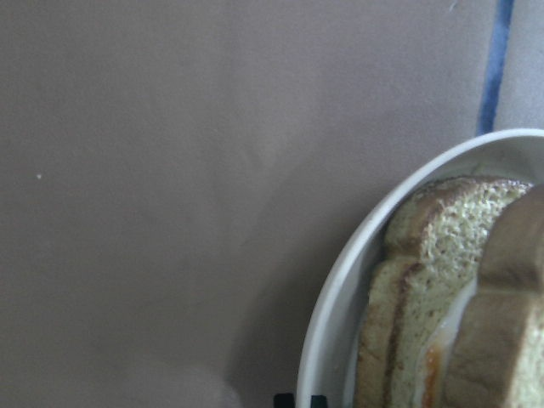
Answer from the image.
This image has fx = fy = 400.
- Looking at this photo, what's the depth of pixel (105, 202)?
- 14.0cm
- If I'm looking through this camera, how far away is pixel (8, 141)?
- 12.8cm
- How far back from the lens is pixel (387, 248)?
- 15.3cm
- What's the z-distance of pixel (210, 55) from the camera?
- 14.4cm
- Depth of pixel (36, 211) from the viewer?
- 13.4cm
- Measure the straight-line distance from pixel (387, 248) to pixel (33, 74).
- 13.8cm
